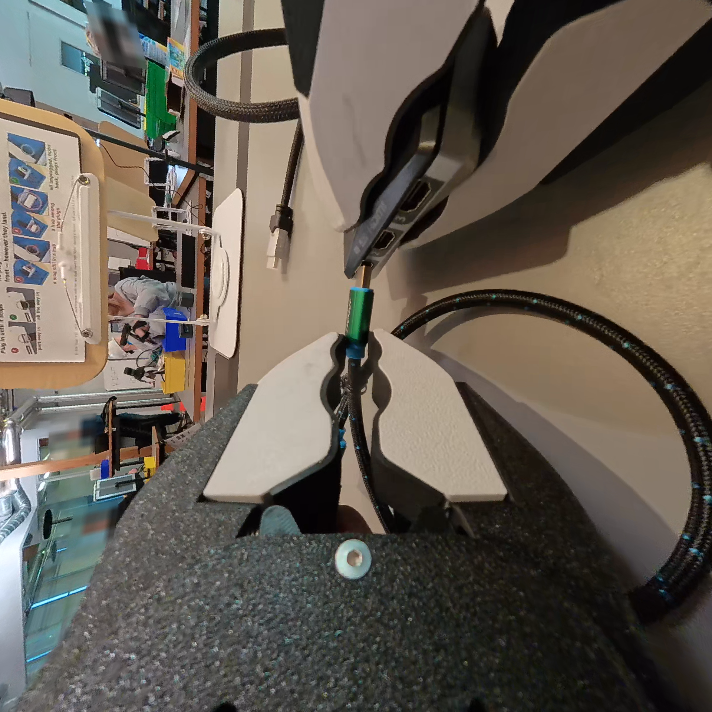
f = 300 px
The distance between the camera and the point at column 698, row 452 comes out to 78 millimeters.
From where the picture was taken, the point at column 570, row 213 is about 103 millimeters away.
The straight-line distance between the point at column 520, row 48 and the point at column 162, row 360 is 2477 millimeters.
